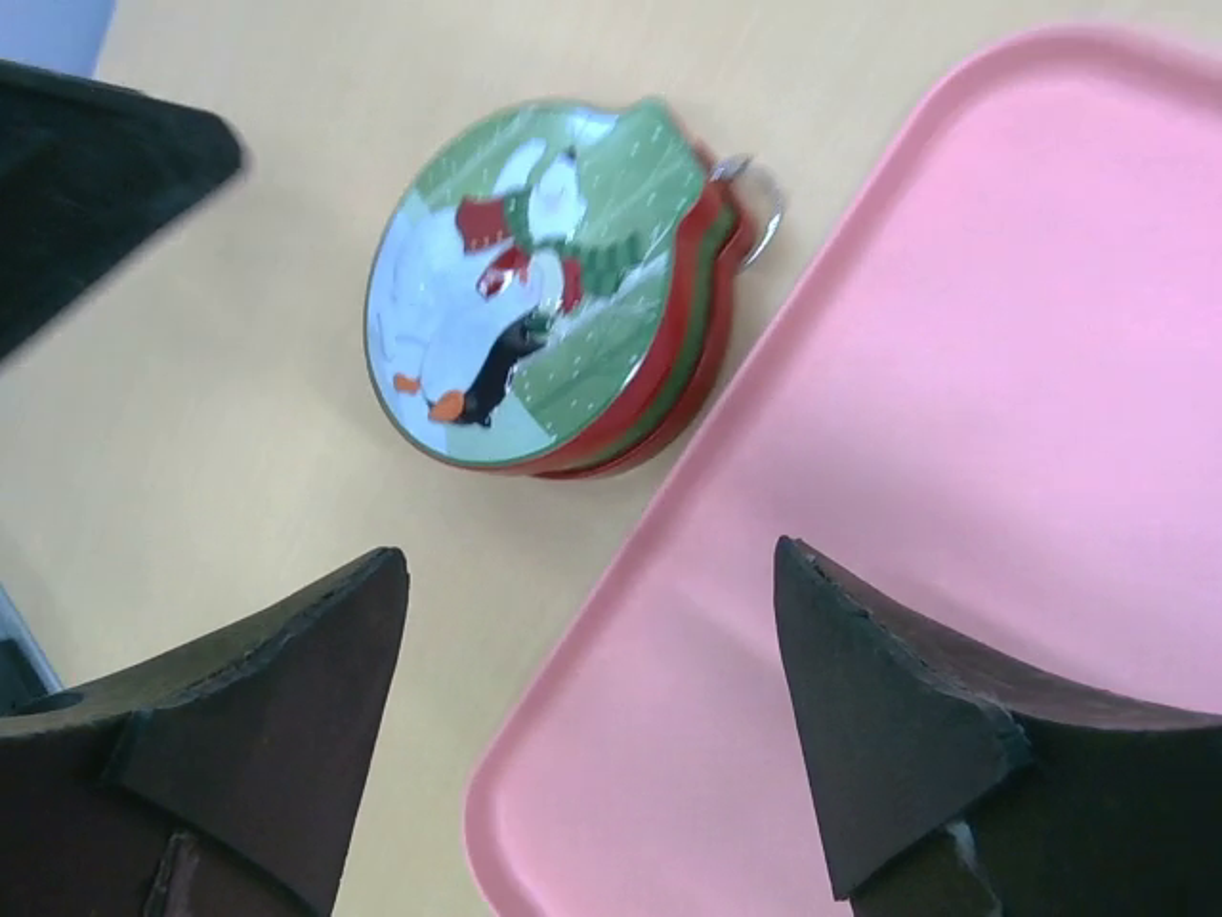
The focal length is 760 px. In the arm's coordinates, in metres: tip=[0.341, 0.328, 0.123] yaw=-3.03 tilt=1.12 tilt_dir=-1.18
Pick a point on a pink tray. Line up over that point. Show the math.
Pink tray: at (974, 409)
Going straight down, the gripper lands at: (749, 571)
Offset right in the picture ≈ 0.065 m
Offset up in the picture ≈ 0.041 m
Picture right, in the arm's axes = (cos(yaw), sin(yaw)) = (cos(-3.03), sin(-3.03)) = (-0.994, -0.111)
Picture up, in the arm's axes = (-sin(yaw), cos(yaw)) = (0.111, -0.994)
Move = offset right · picture right + offset up · picture up = 0.065 · (-0.994, -0.111) + 0.041 · (0.111, -0.994) = (-0.060, -0.048) m
Goal = tip + move = (0.341, 0.328) + (-0.060, -0.048) = (0.281, 0.280) m
Distance to move = √((-0.060)² + (-0.048)²) = 0.077 m
Lined up before moving (within 0.02 m)? 0.077 ≥ 0.02, so no
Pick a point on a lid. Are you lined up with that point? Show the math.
Lid: at (524, 276)
Going straight down, the gripper lands at: (749, 571)
Offset right in the picture ≈ -0.050 m
Offset up in the picture ≈ 0.088 m
Picture right, in the arm's axes = (cos(yaw), sin(yaw)) = (cos(-3.03), sin(-3.03)) = (-0.994, -0.111)
Picture up, in the arm's axes = (-sin(yaw), cos(yaw)) = (0.111, -0.994)
Move = offset right · picture right + offset up · picture up = -0.050 · (-0.994, -0.111) + 0.088 · (0.111, -0.994) = (0.059, -0.082) m
Goal = tip + move = (0.341, 0.328) + (0.059, -0.082) = (0.400, 0.246) m
Distance to move = √(0.059² + (-0.082)²) = 0.101 m
Lined up (within 0.02 m)? 0.101 ≥ 0.02, so no
